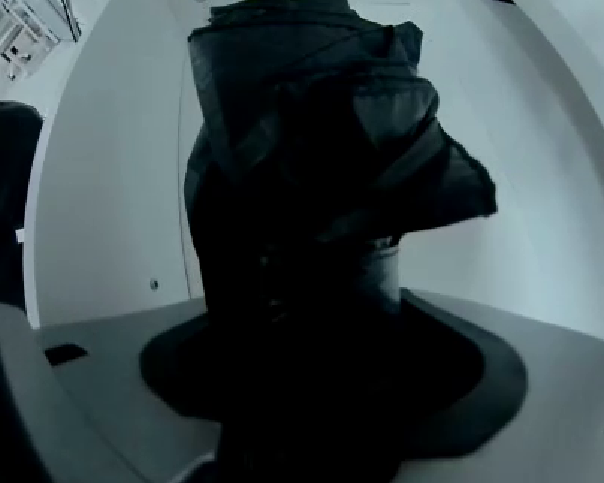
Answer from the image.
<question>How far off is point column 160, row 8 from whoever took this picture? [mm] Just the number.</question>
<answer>134</answer>
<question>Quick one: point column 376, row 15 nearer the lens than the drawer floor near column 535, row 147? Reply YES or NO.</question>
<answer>NO.</answer>
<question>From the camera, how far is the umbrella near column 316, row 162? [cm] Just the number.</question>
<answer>6.1</answer>
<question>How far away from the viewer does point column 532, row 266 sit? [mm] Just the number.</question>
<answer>135</answer>
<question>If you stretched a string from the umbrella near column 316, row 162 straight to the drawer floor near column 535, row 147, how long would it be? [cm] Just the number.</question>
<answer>17.1</answer>
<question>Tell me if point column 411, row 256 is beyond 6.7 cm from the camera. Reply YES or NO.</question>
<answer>YES.</answer>
